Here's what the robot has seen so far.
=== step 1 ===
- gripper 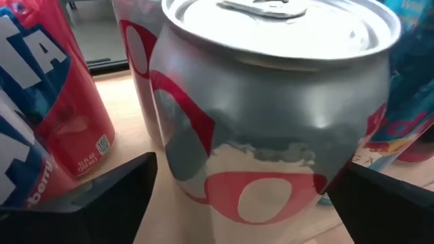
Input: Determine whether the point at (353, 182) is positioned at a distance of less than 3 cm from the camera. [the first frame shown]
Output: No
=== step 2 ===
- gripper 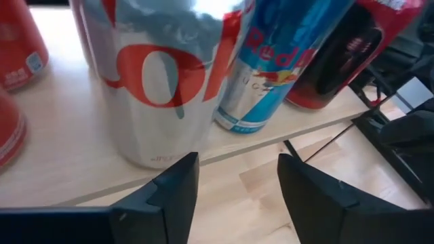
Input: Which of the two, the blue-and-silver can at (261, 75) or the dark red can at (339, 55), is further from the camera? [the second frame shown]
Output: The dark red can
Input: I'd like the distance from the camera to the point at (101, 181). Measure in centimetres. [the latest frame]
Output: About 13.4 cm
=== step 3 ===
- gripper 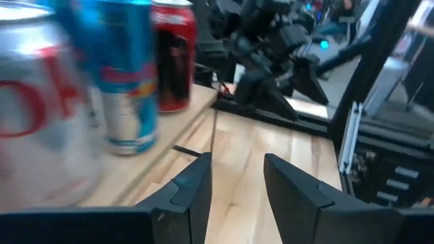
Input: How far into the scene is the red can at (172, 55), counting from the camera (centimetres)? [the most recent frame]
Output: About 22.1 cm
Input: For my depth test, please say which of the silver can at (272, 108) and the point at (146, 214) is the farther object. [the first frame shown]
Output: The point at (146, 214)
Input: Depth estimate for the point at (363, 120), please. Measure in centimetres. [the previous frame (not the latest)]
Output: About 44.5 cm
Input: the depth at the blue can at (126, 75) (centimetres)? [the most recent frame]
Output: About 16.5 cm
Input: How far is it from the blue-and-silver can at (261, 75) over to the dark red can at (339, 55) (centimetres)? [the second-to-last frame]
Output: About 7.5 cm
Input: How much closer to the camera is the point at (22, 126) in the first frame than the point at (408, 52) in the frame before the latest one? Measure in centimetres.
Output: 29.3 cm
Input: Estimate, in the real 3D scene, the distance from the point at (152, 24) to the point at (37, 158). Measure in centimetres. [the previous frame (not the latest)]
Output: About 12.4 cm
